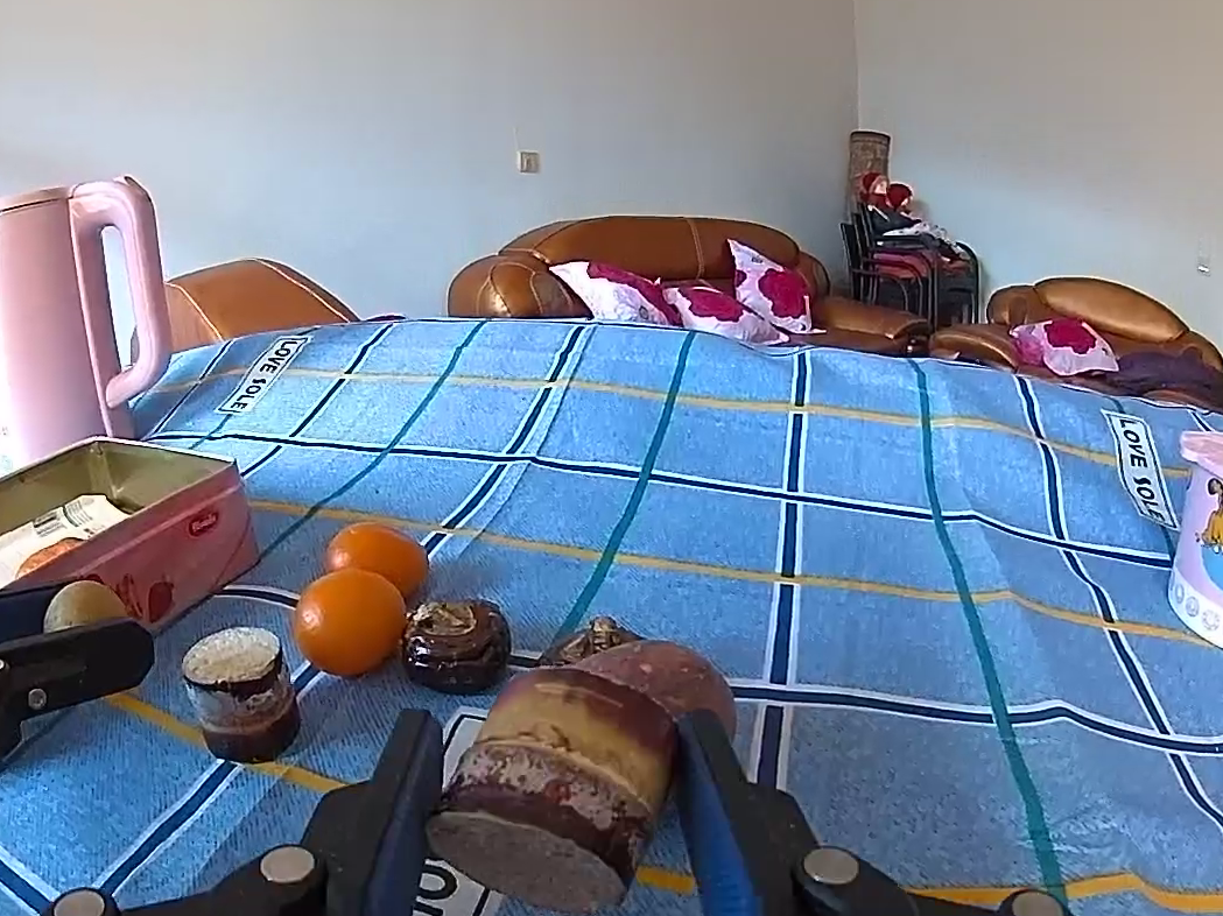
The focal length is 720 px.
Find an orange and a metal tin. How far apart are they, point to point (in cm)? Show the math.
Orange: pixel (352, 615), depth ≈ 22.8 cm
Metal tin: pixel (183, 542), depth ≈ 26.9 cm
Offset across the image ≈ 9.1 cm
Depth offset = 26.9 - 22.8 = 4.1 cm
Straight-line distance = √(offset across the image² + depth offset²) = √(9.1² + 4.1²) = 10.0 cm
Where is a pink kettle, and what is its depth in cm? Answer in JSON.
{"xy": [48, 383], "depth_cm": 41.0}
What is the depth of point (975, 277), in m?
3.341
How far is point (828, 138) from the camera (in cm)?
358.2
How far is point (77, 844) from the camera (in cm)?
15.6
